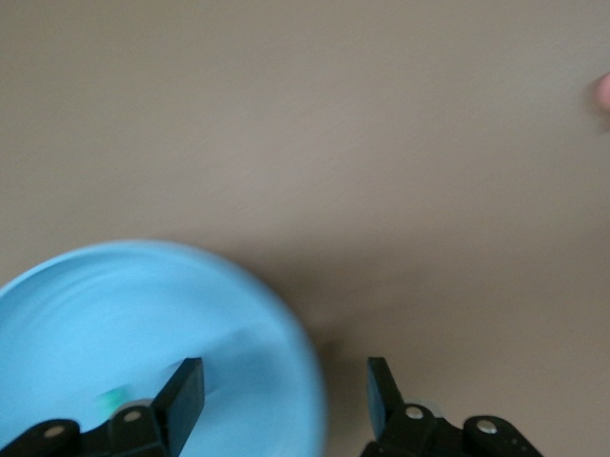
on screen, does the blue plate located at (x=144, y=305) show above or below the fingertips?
The blue plate located at (x=144, y=305) appears above the fingertips in the image.

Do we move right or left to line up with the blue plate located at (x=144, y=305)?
Pretty sure it's left.

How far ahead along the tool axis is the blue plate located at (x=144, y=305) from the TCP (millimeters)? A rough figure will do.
Still 46 millimetres.

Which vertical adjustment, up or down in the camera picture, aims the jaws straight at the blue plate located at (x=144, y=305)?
Nudge it up.

